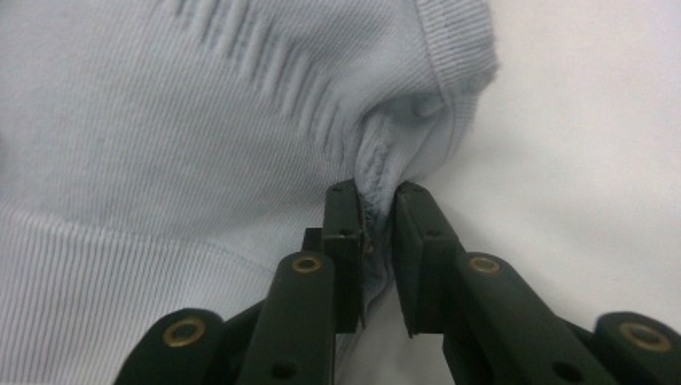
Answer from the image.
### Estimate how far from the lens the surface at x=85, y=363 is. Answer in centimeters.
10 cm

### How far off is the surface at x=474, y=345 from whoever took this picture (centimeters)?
7 cm

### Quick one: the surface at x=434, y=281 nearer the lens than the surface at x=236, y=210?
Yes

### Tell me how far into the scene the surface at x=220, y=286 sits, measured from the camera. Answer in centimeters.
11 cm

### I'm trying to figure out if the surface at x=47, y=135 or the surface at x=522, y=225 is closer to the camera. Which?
The surface at x=47, y=135

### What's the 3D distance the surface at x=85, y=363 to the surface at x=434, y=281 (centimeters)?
11 cm

